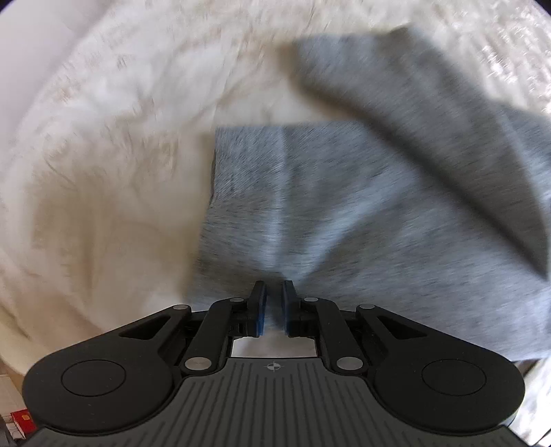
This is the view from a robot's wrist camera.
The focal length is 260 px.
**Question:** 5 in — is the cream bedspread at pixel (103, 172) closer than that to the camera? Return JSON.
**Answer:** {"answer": false}

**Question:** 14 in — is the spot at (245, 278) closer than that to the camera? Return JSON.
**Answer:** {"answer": true}

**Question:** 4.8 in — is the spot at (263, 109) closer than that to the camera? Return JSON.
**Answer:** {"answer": false}

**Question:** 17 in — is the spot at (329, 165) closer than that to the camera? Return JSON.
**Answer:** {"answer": true}

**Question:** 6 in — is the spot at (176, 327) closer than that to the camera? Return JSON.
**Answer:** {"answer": true}

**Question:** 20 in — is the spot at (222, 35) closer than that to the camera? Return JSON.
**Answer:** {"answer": true}

